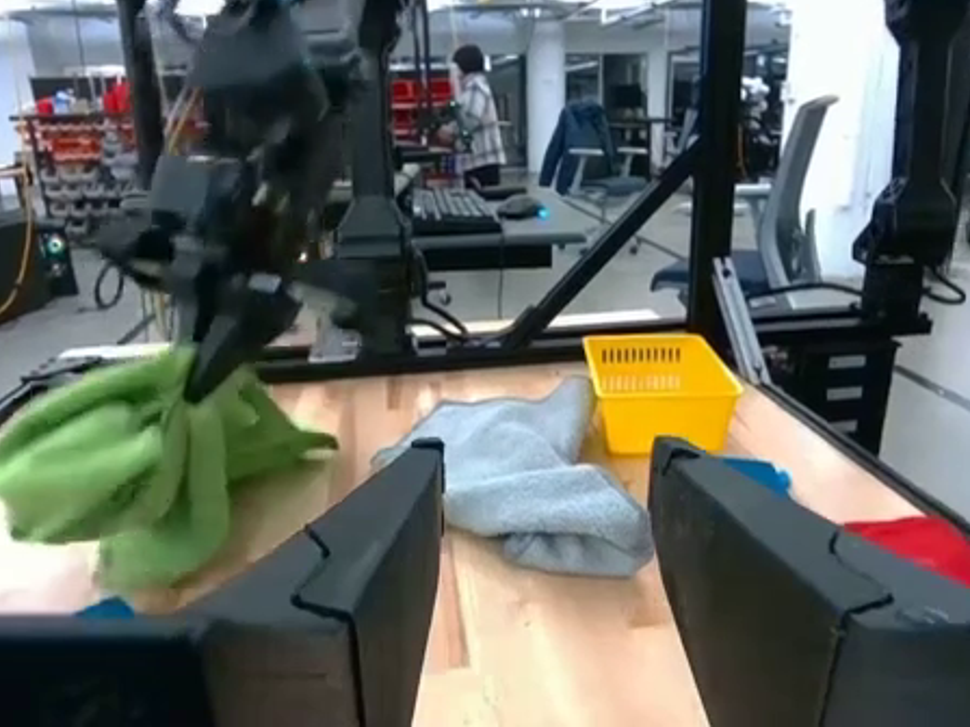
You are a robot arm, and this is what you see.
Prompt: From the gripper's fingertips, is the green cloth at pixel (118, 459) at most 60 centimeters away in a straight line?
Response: Yes.

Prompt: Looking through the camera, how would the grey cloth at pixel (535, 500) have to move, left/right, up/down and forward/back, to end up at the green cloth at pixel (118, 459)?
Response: 23.1 centimeters to the left / 3.4 centimeters up / 5.7 centimeters back.

